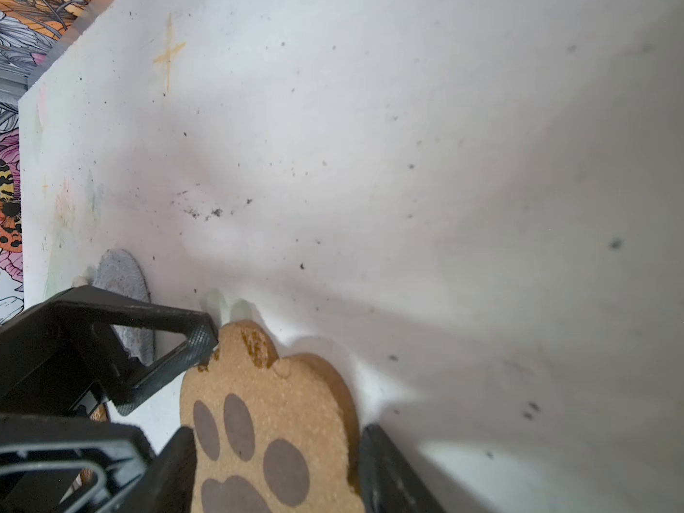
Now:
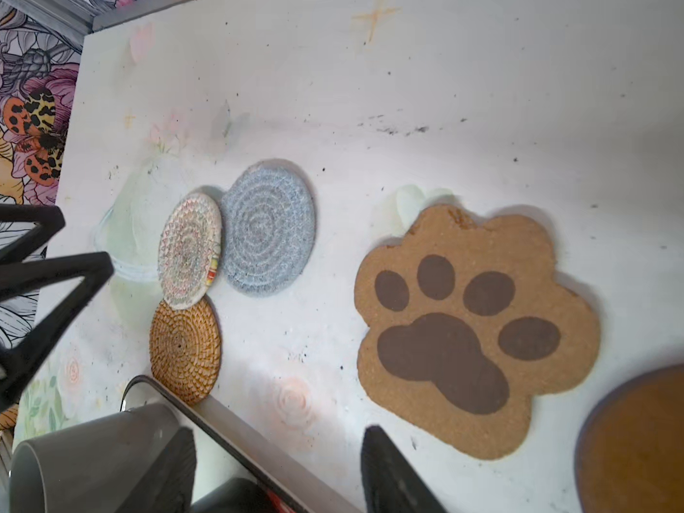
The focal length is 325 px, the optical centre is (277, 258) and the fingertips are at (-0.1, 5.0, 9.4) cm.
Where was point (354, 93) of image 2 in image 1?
[164, 161]
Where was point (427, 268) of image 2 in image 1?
[230, 411]
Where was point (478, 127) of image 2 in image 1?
[264, 213]
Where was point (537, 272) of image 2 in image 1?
[330, 461]
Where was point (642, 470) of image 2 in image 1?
out of view
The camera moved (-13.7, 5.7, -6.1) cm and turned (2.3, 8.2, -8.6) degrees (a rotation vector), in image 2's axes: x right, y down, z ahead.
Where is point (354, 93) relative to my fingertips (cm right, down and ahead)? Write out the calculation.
Match in image 1: (164, 161)
Lens distortion: small
Corrected for the turn = (164, 161) rotated by (-2.3, -8.2, 8.6) degrees = (127, 150)
Parallax in x = 127 - 354 = -227 px
Pixels from centre = 127 - 277 = -150 px
Depth = (focal length × move right - pixels from centre × move ahead) / parallax = (325 × (-13.7) - (-150) × (-6.1)) / (-227) = (-4452.5 - 915) / (-227) = -5367.5 / (-227) = 23.6 cm
Right of the camera ≈ 5.6 cm
Down from the camera ≈ -11.2 cm
Offset = (right, down, depth) - fingertips = (5.6, -11.2, 23.6) - (-0.1, 5.0, 9.4) = (5.7, -16.2, 14.2) cm
Between the fingers? no
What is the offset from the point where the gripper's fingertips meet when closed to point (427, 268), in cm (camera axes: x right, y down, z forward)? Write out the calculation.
Match in image 1: (230, 411)
Lens distortion: small
Corrected for the turn = (230, 411) rotated by (-2.3, -8.2, 8.6) degrees = (155, 420)
Parallax in x = 155 - 427 = -272 px
Pixels from centre = 155 - 277 = -122 px
Depth = (focal length × move right - pixels from centre × move ahead) / parallax = (325 × (-13.7) - (-122) × (-6.1)) / (-272) = (-4452.5 - 744.2) / (-272) = -5196.7 / (-272) = 19.1 cm
Right of the camera = (x - centre x) × depth / focal length = (427 - 277) × 19.1 / 325 = 8.8 cm
Down from the camera = (y - centre y) × depth / focal length = (268 - 258) × 19.1 / 325 = 0.6 cm
Offset = (right, down, depth) - fingertips = (8.8, 0.6, 19.1) - (-0.1, 5.0, 9.4) = (8.9, -4.4, 9.7) cm
Between the fingers? no
